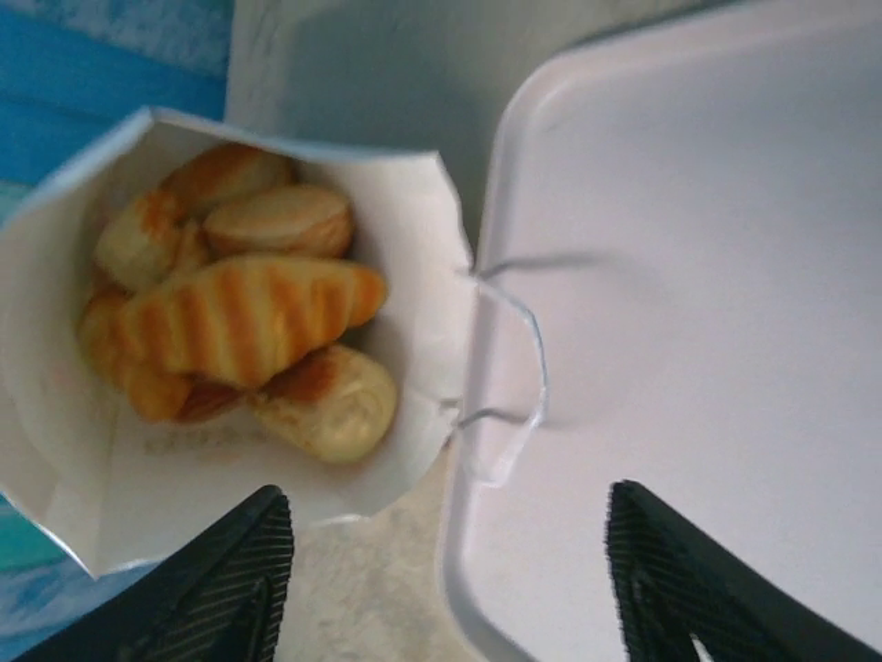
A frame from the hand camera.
If every pixel's y were replaced by height minus y, which side would the croissant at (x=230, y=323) land on, right or left? left
Where would you grab the croissant, its left or right side, to pull it out toward the nearest side edge of the image? left
